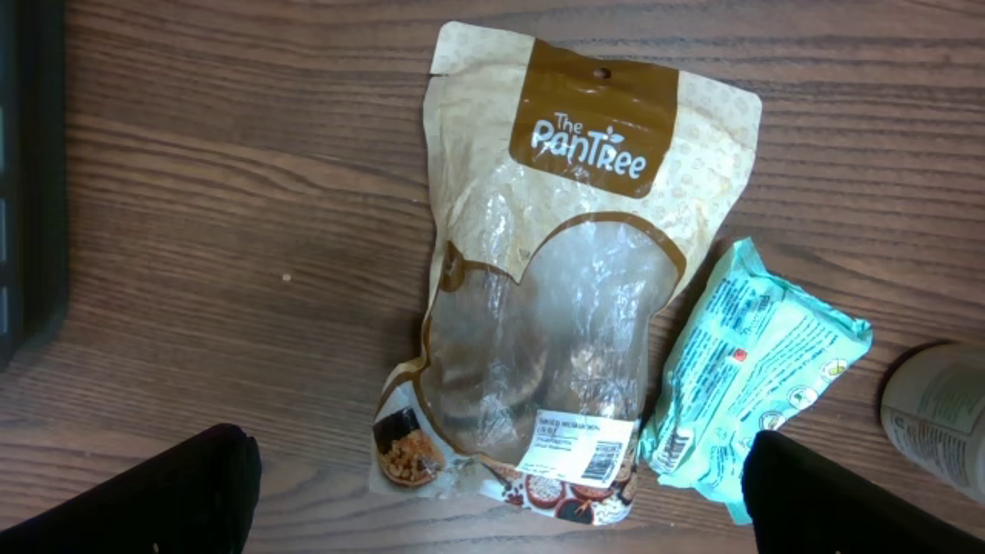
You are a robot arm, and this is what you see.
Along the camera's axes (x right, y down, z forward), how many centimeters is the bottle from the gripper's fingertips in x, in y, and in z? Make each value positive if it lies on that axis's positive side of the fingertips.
[20.6, 2.9, 13.7]
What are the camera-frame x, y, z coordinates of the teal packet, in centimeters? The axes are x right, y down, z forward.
[12.4, 3.1, 22.6]
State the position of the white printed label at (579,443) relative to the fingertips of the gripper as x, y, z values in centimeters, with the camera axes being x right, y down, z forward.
[4.0, 4.3, 13.4]
